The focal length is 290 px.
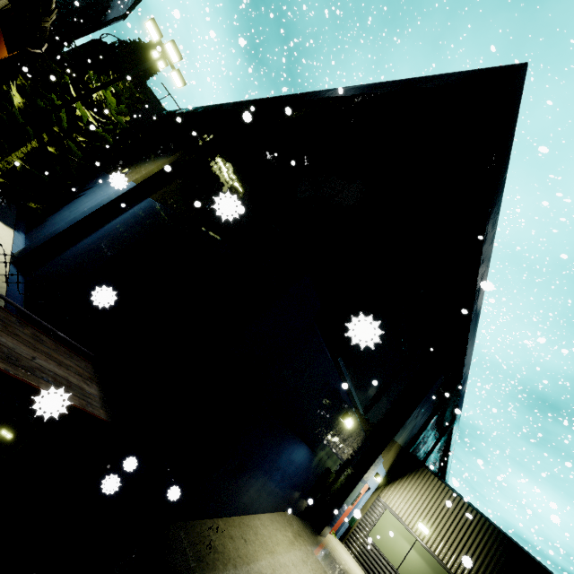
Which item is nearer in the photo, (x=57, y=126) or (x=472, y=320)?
(x=472, y=320)

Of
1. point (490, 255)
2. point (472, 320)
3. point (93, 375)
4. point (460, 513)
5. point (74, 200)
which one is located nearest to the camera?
point (93, 375)

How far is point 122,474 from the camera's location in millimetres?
3709

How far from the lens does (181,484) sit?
5266mm

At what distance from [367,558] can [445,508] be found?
3.98 metres

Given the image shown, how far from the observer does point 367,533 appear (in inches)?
507

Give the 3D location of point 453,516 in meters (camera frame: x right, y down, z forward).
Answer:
(7.12, 9.81, 12.28)

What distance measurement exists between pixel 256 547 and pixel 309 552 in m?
2.23

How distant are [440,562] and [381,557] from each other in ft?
7.51

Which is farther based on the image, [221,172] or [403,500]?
[403,500]

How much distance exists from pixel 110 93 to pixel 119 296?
1192 centimetres

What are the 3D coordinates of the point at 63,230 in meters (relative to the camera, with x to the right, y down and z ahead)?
(-8.13, -2.04, 10.43)

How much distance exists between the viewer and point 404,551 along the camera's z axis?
12.2 metres

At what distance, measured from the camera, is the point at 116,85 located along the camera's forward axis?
14.3 metres

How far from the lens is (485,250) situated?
8.00m

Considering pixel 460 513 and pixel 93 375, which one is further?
pixel 460 513

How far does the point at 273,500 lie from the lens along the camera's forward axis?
7910mm

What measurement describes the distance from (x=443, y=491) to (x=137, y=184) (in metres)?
18.6

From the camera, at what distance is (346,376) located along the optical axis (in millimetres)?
7801

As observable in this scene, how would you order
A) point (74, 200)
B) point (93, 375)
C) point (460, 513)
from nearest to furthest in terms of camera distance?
1. point (93, 375)
2. point (460, 513)
3. point (74, 200)

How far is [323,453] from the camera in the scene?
28.9 feet

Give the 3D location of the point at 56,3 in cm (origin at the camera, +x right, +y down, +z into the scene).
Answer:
(-696, -855, 865)

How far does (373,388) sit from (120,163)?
762 inches
